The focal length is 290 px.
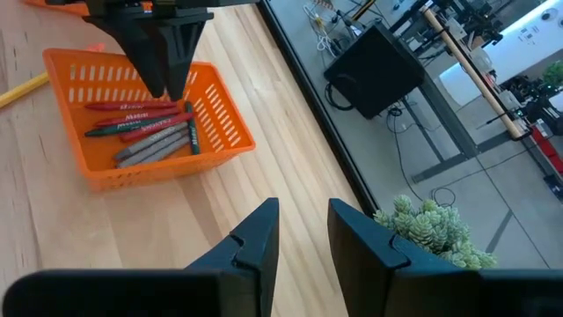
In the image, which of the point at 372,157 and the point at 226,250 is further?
the point at 372,157

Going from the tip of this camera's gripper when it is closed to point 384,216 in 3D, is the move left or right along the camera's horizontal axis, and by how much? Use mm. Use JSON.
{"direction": "right", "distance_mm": 117}

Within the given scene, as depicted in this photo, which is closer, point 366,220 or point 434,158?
point 366,220

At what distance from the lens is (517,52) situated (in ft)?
11.610

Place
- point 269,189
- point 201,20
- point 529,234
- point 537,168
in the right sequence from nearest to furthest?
point 201,20
point 269,189
point 529,234
point 537,168

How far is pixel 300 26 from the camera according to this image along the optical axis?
271.7 centimetres

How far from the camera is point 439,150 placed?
2611 millimetres

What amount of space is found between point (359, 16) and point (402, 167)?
1.807 metres

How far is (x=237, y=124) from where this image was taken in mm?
305

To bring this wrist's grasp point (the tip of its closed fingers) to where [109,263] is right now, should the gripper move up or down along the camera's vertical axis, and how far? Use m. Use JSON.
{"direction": "down", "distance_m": 0.061}

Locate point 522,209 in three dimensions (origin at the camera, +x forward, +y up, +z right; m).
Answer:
(3.447, -0.581, 2.942)

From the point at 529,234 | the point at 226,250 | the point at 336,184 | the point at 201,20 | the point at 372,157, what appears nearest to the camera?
the point at 226,250

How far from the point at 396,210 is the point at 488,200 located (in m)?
3.455

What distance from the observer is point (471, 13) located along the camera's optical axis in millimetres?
2410

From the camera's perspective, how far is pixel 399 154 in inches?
101.44

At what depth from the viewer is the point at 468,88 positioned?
2.537 metres

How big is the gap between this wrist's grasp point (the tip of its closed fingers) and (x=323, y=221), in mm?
294

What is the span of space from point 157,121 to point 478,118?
2.756 m

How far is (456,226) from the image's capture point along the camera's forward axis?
312mm

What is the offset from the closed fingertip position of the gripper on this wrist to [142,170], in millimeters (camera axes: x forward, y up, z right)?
(113, 11, -117)

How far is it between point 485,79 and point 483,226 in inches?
56.03

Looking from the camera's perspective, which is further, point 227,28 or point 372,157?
point 372,157

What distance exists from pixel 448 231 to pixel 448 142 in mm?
2673

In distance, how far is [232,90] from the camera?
0.404 m

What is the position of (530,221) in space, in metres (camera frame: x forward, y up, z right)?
(3.394, -0.719, 2.991)

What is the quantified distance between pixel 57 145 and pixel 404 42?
2.589m

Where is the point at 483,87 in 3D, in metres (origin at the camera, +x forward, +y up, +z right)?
(2.086, 0.539, 1.495)
